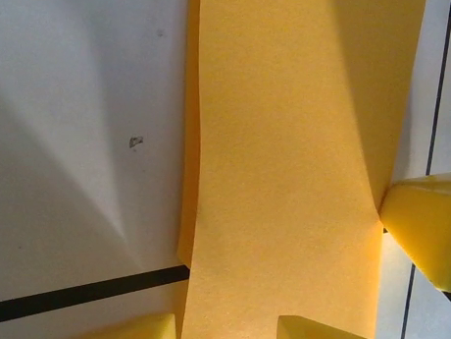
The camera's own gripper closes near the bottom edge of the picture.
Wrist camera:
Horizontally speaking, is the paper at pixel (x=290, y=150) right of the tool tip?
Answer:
Yes.
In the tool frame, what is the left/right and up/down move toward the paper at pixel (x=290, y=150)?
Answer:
Right 19 mm / up 34 mm.
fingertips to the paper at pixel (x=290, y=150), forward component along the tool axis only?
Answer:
Approx. 36 mm.
